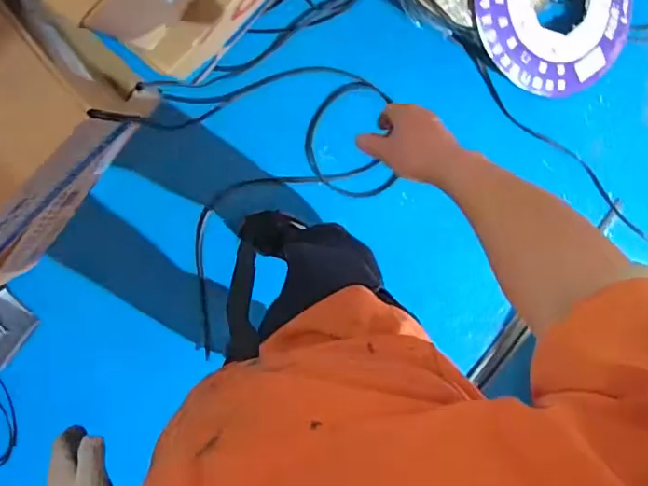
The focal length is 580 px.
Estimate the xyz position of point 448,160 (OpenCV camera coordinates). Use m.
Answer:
(0.114, -0.075, 0.515)

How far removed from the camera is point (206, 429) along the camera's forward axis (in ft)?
1.167

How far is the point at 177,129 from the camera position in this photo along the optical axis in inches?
46.78

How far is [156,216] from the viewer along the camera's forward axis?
4.031ft

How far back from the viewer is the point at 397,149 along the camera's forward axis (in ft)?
1.811

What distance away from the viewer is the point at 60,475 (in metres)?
0.516

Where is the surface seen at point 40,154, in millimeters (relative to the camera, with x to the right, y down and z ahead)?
(-356, -107, 651)

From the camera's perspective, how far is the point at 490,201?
46.5cm

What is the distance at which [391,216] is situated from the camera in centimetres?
129.5

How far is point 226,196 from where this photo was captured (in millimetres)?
1227

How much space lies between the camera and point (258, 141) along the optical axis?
121.0 cm
